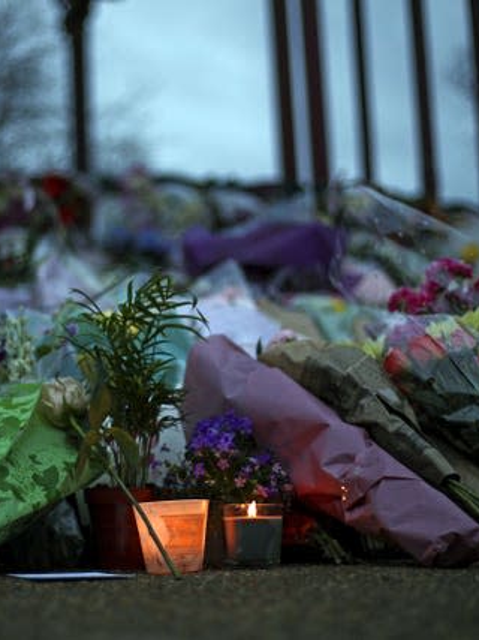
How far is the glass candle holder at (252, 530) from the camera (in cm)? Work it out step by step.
Edges: (252, 501), (252, 567)
True size ~ 12.4 cm
Size in the image = 567 - 501 = 66 px
Focal length ~ 1080 px
Distance from the camera = focal length * true size / size in the image = 1080 * 12.4 / 66 = 202.9 cm
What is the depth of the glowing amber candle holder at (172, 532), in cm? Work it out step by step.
Edges: (169, 500), (169, 574)
True size ~ 13.5 cm
Size in the image = 574 - 500 = 74 px
Distance from the camera = focal length * true size / size in the image = 1080 * 13.5 / 74 = 197.0 cm
